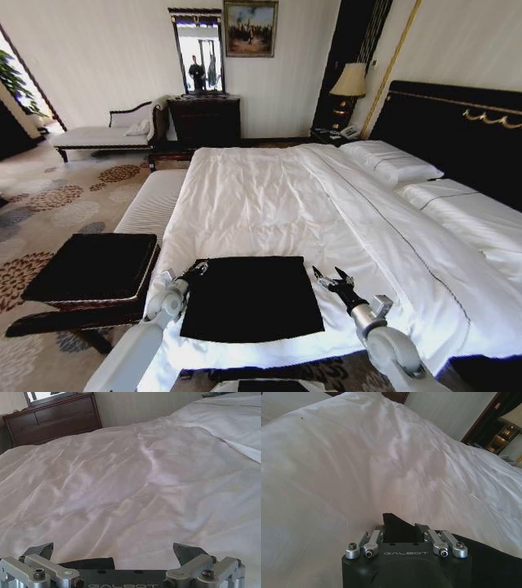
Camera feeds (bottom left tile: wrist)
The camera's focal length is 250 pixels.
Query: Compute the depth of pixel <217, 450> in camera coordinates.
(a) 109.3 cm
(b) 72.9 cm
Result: (b) 72.9 cm
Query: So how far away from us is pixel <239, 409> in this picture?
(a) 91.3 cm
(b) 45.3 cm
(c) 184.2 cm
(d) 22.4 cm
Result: (a) 91.3 cm
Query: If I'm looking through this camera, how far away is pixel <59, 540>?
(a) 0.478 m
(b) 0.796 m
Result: (a) 0.478 m
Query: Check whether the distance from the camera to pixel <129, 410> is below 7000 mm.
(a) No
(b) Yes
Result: (b) Yes
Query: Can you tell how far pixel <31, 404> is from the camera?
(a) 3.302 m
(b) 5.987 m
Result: (a) 3.302 m
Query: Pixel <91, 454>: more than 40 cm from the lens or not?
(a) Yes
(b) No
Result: (a) Yes
